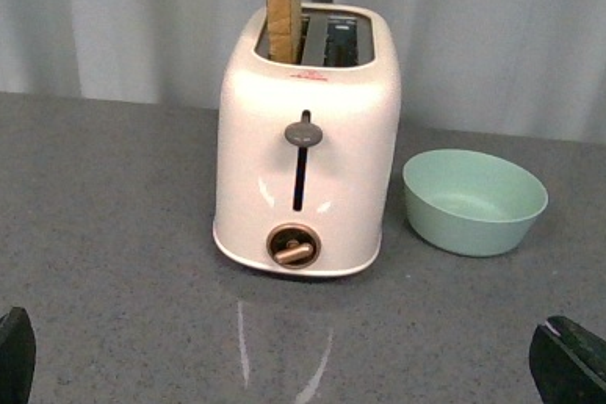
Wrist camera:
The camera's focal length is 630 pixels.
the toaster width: 4.8 in
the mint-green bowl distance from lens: 23.0 in
